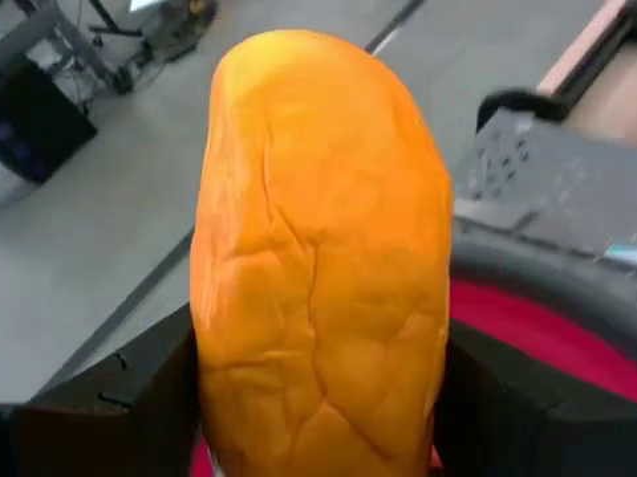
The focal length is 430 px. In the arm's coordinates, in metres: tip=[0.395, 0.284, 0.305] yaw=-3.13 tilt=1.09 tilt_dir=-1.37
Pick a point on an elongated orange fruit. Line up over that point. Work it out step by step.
Elongated orange fruit: pixel (319, 252)
Going straight down, the gripper lands at: (307, 317)
Error right in the image ~ 0.012 m
Error up in the image ~ -0.010 m (measured in the arm's xy plane; from this camera angle, the point appears above the landing spot)
Image right, in the arm's axes = (cos(yaw), sin(yaw)) = (cos(-3.13), sin(-3.13)) = (-1.000, -0.012)
Image up, in the arm's axes = (-sin(yaw), cos(yaw)) = (0.012, -1.000)
Move = error right * image right + error up * image up = 0.012 * (-1.000, -0.012) + (-0.010) * (0.012, -1.000) = (-0.012, 0.010) m
Goal = tip + move = (0.395, 0.284) + (-0.012, 0.010) = (0.383, 0.294) m
Length of the move = sqrt((-0.012)**2 + 0.010**2) = 0.016 m
Already lined up (within 0.02 m)? 0.016 < 0.02, so yes
